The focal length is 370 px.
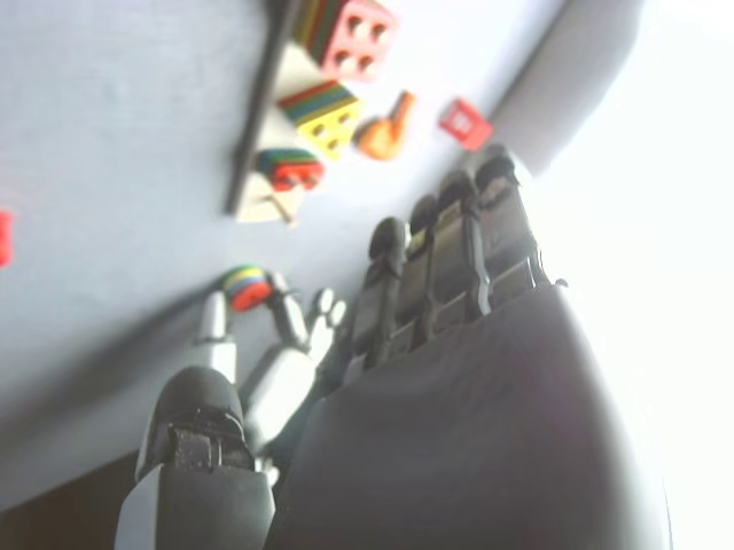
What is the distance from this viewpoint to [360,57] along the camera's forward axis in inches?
9.47

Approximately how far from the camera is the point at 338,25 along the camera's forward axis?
0.216m

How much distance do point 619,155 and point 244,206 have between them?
467 millimetres

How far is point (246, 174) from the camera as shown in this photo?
304mm

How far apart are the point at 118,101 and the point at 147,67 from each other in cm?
2.7

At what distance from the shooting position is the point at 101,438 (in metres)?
0.566

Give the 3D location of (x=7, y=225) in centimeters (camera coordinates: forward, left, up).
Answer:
(22.4, 23.6, 3.7)

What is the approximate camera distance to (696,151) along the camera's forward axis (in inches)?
17.52

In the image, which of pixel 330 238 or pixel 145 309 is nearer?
pixel 145 309

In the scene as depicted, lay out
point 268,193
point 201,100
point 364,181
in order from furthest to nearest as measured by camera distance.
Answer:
point 364,181
point 268,193
point 201,100

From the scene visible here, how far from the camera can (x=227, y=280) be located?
0.425 meters

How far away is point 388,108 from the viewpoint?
0.355 m

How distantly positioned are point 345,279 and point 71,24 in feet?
1.575

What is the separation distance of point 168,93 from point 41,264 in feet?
0.545

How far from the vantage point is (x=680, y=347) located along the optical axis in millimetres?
545

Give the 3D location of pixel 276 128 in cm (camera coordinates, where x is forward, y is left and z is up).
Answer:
(28.5, 8.5, 12.0)

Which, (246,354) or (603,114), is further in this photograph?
(246,354)

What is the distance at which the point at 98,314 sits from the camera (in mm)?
352

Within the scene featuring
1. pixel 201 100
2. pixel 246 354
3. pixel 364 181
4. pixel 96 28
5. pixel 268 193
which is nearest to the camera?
pixel 96 28

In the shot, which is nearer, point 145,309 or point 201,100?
point 201,100

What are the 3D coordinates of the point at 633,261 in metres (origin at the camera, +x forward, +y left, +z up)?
(0.539, -0.356, 0.034)

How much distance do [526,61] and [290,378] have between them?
0.468 m

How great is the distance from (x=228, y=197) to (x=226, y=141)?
2.39 inches
